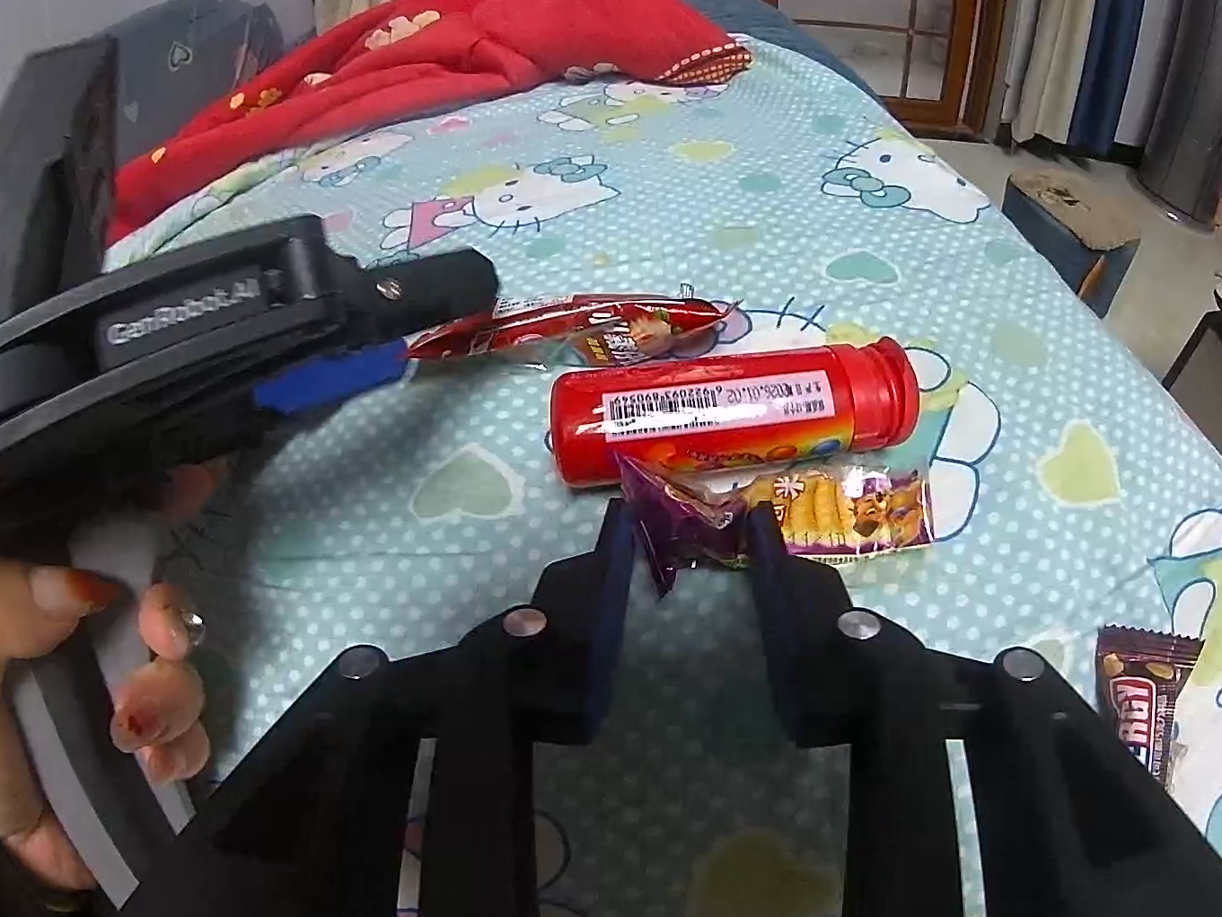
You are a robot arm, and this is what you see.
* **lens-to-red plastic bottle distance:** 13.4cm.
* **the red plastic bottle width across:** 2.8cm.
